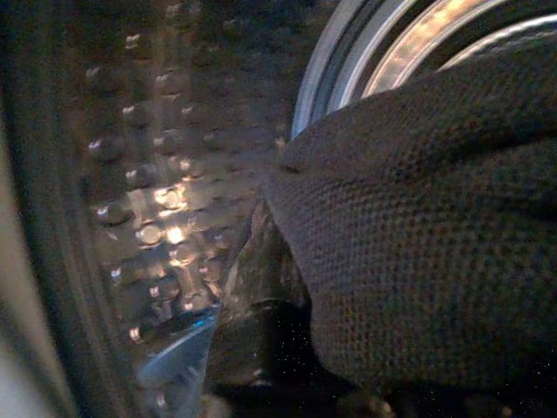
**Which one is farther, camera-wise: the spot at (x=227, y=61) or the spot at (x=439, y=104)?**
the spot at (x=227, y=61)

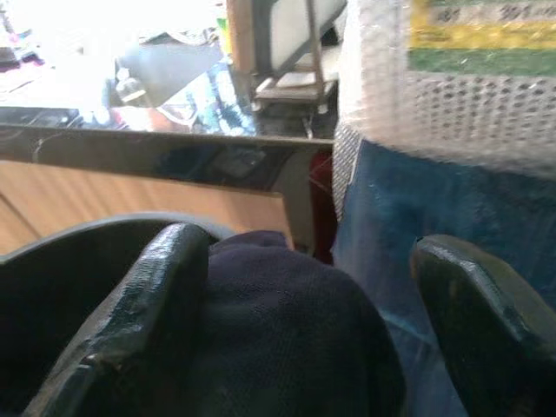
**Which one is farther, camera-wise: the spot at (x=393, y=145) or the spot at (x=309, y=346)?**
the spot at (x=393, y=145)

